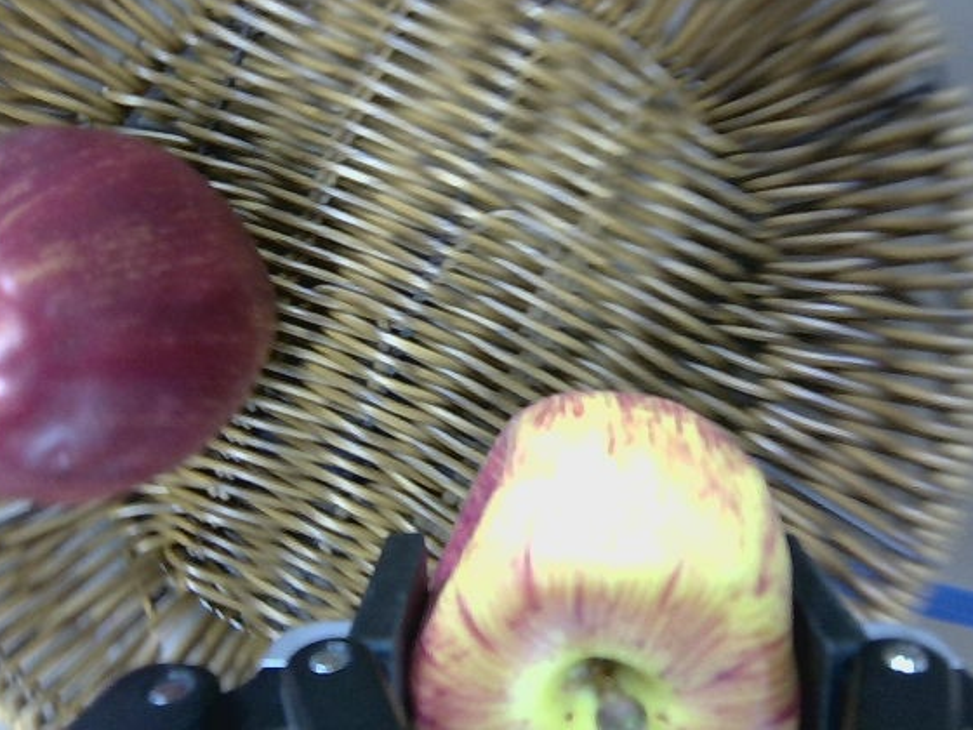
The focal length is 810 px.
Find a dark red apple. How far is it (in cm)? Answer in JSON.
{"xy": [98, 315], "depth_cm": 13.9}
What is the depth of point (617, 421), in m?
0.129
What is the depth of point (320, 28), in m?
0.200
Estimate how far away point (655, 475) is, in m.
0.120
